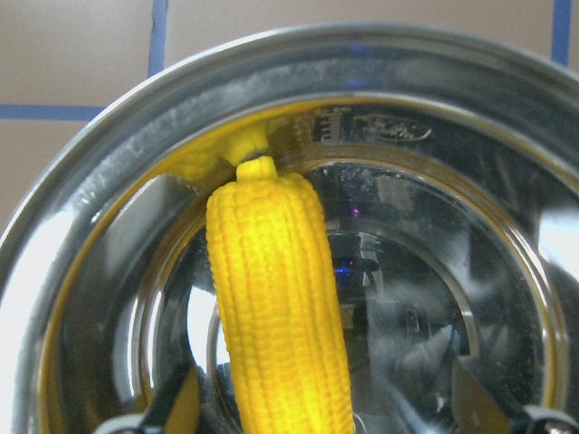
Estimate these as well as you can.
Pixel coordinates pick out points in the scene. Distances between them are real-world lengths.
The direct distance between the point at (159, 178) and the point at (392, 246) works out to 12 cm.
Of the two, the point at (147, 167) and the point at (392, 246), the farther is the point at (392, 246).
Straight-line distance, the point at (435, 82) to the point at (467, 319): 13 cm.
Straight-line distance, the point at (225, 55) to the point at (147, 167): 4 cm.
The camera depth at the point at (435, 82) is 13 cm.
